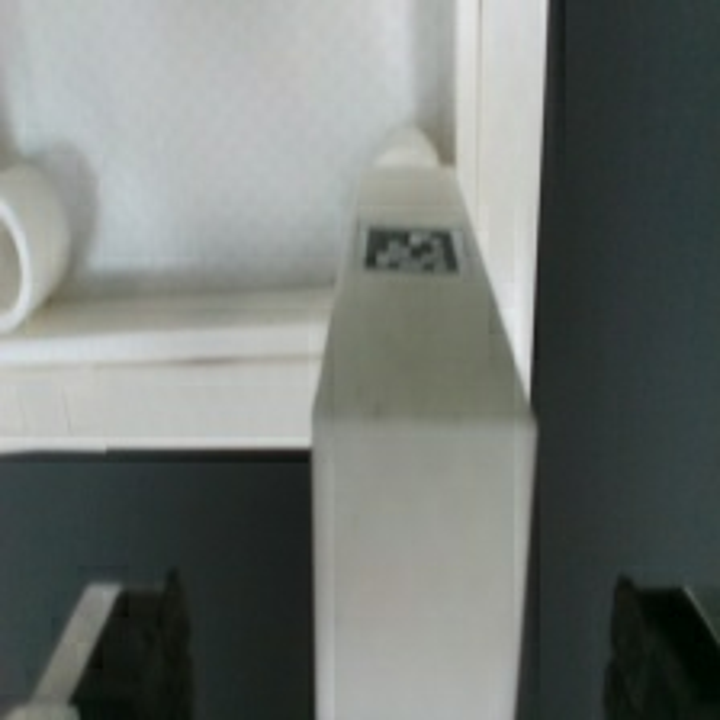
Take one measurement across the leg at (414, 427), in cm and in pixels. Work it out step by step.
Real span ≈ 3.0 cm
Edges: (313, 427), (531, 427)
Span in pixels = 531 - 313 = 218 px
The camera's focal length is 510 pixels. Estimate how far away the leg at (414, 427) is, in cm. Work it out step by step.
Depth = focal length × real span / span in pixels = 510 × 3.0 / 218 = 7.0 cm
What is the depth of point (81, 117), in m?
0.21
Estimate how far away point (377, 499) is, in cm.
7.4
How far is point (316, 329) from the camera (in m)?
0.20
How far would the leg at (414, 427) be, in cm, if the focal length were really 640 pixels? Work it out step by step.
Depth = focal length × real span / span in pixels = 640 × 3.0 / 218 = 8.8 cm
